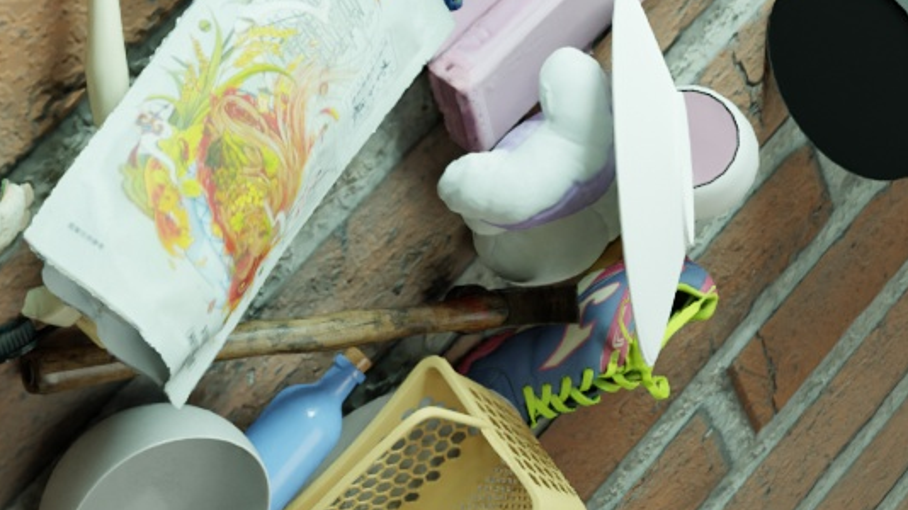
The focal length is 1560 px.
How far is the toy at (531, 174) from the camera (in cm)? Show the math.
Edge pixels: (556, 50), (556, 283)
Real size: about 14.3 cm
Apparent size = 283 - 50 = 233 px
Depth = focal length * real size / apparent size = 1560 * 14.3 / 233 = 95.7 cm
